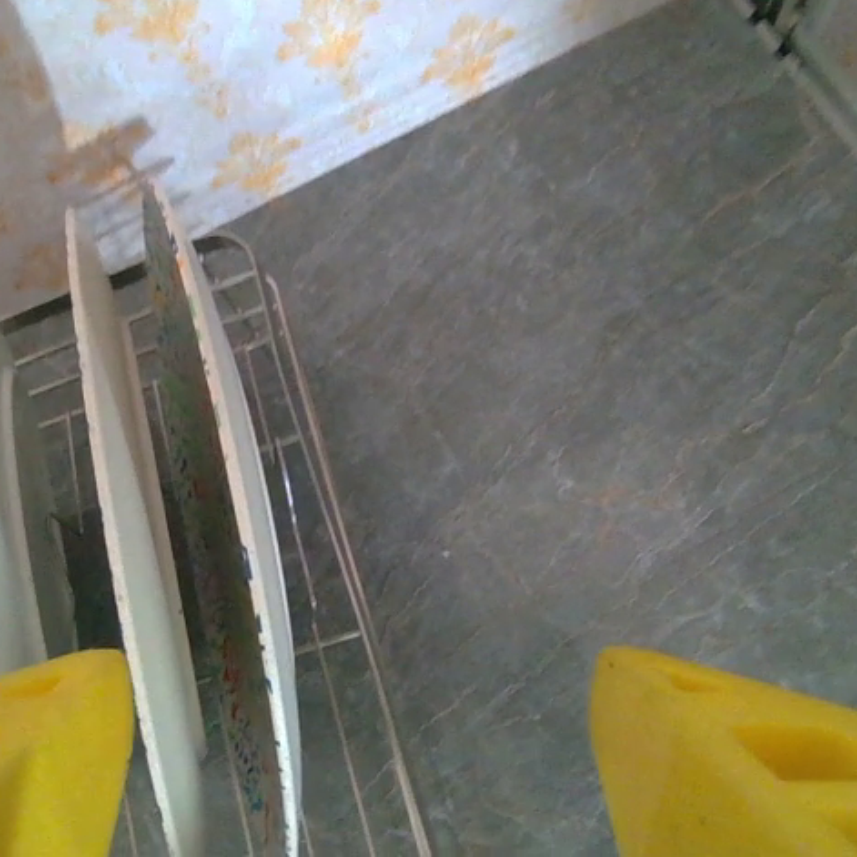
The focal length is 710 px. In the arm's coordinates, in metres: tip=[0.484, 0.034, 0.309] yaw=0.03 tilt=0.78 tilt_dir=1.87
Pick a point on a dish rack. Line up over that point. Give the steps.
Dish rack: at (361, 806)
Going straight down, the gripper lands at: (507, 641)
Error right in the picture ≈ -0.077 m
Error up in the picture ≈ -0.081 m
Picture right, in the arm's axes = (cos(yaw), sin(yaw)) = (cos(0.03), sin(0.03)) = (1.000, 0.030)
Picture up, in the arm's axes = (-sin(yaw), cos(yaw)) = (-0.030, 1.000)
Move = error right × picture right + error up × picture up = -0.077 × (1.000, 0.030) + (-0.081) × (-0.030, 1.000) = (-0.075, -0.083) m
Target = tip + move = (0.484, 0.034) + (-0.075, -0.083) = (0.409, -0.049) m
Distance to move = √((-0.075)² + (-0.083)²) = 0.112 m
Lined up before moving (within 0.02 m)? 0.112 ≥ 0.02, so no
